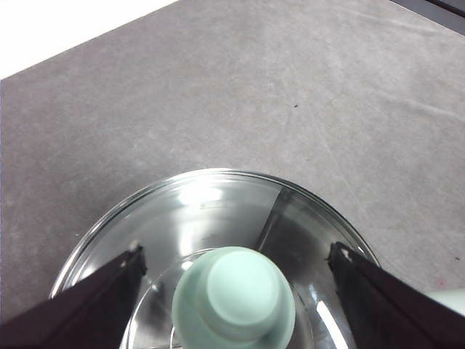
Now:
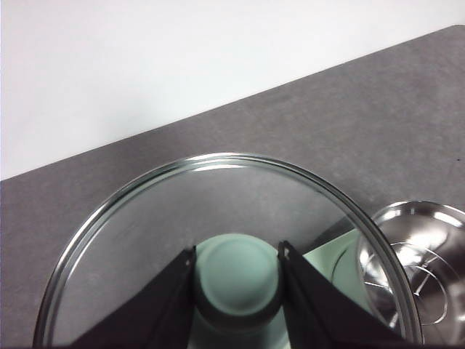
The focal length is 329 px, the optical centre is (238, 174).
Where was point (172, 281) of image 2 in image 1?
on the gripper
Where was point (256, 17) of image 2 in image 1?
out of view
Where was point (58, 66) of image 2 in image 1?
out of view
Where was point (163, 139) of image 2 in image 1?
out of view
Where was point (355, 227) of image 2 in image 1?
moved
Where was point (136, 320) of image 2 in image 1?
on the gripper
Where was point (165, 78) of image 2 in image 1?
out of view
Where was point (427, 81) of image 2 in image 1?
[250, 21]
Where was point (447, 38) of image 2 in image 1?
out of view
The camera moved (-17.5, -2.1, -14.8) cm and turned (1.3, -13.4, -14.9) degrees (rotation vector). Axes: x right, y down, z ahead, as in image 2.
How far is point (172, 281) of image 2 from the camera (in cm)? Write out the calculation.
In image 1: it moves with the camera, so can't triangulate
Depth by eye ≈ 9.2 cm
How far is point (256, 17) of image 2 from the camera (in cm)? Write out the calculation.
In image 1: out of view, so can't triangulate
Depth by eye ≈ 50.0 cm
